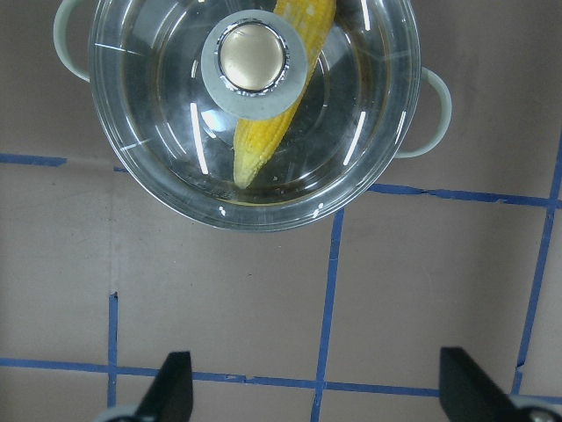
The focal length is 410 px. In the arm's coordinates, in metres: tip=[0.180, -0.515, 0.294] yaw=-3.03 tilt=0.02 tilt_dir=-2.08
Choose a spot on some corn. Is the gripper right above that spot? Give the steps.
Corn: pixel (258, 138)
Spot straight below the gripper: (291, 237)
Offset right in the image ≈ -0.029 m
Offset up in the image ≈ 0.102 m
Image right, in the arm's axes = (cos(yaw), sin(yaw)) = (cos(-3.03), sin(-3.03)) = (-0.994, -0.111)
Image up, in the arm's axes = (-sin(yaw), cos(yaw)) = (0.111, -0.994)
Move = offset right · image right + offset up · image up = -0.029 · (-0.994, -0.111) + 0.102 · (0.111, -0.994) = (0.040, -0.098) m
Target = tip + move = (0.180, -0.515) + (0.040, -0.098) = (0.220, -0.613) m
Distance to move = √(0.040² + (-0.098)²) = 0.106 m
Lined up (within 0.02 m)? 0.106 ≥ 0.02, so no
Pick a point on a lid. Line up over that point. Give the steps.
Lid: pixel (255, 113)
Spot straight below the gripper: (291, 237)
Offset right in the image ≈ -0.027 m
Offset up in the image ≈ 0.112 m
Image right, in the arm's axes = (cos(yaw), sin(yaw)) = (cos(-3.03), sin(-3.03)) = (-0.994, -0.111)
Image up, in the arm's axes = (-sin(yaw), cos(yaw)) = (0.111, -0.994)
Move = offset right · image right + offset up · image up = -0.027 · (-0.994, -0.111) + 0.112 · (0.111, -0.994) = (0.039, -0.108) m
Target = tip + move = (0.180, -0.515) + (0.039, -0.108) = (0.219, -0.623) m
Distance to move = √(0.039² + (-0.108)²) = 0.115 m
Lined up already (within 0.02 m)? 0.115 ≥ 0.02, so no
